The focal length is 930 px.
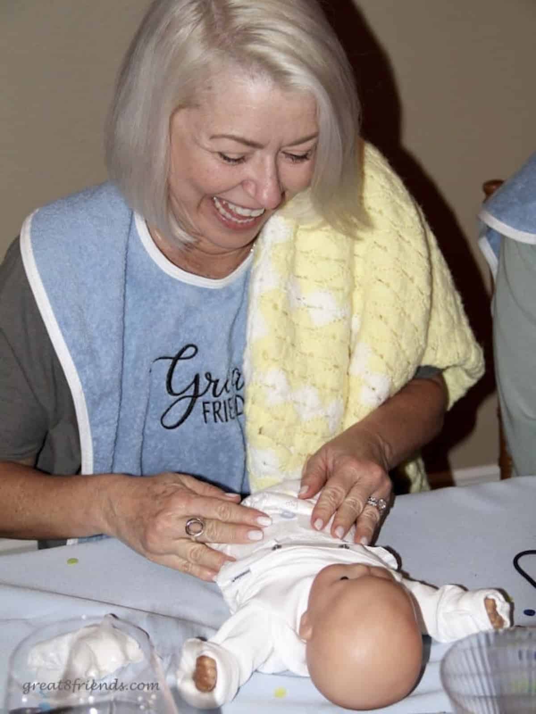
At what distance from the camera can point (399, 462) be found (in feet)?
4.69

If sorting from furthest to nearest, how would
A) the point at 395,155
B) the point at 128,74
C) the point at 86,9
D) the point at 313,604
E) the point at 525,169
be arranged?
the point at 395,155 > the point at 86,9 > the point at 525,169 > the point at 128,74 > the point at 313,604

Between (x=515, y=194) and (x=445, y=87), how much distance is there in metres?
0.82

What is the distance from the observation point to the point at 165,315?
55.1 inches

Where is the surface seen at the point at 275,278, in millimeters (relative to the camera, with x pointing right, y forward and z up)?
(12, 1446, 122)

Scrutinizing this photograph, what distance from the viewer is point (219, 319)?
1.44m

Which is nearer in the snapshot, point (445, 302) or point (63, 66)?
point (445, 302)

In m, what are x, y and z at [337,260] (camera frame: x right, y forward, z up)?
(0.11, 1.47, 0.15)

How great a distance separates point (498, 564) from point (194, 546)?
1.20 ft

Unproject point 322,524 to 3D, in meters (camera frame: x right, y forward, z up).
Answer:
(0.07, 1.14, -0.21)

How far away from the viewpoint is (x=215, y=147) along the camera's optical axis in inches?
48.2

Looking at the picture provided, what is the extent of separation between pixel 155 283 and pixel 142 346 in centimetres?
10

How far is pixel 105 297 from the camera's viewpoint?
1.33 m

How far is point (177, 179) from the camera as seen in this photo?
1.31 m

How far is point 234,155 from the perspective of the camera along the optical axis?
1.23 m

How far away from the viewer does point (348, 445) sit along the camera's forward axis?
1.34m

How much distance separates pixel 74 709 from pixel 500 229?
3.55ft

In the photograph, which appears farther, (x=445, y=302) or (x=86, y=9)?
(x=86, y=9)

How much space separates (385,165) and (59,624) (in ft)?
3.29

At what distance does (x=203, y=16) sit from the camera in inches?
48.1

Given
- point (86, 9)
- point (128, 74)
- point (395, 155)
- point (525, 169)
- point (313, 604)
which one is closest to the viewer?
point (313, 604)

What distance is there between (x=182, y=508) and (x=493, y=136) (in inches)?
61.9

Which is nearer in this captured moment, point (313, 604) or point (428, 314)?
point (313, 604)
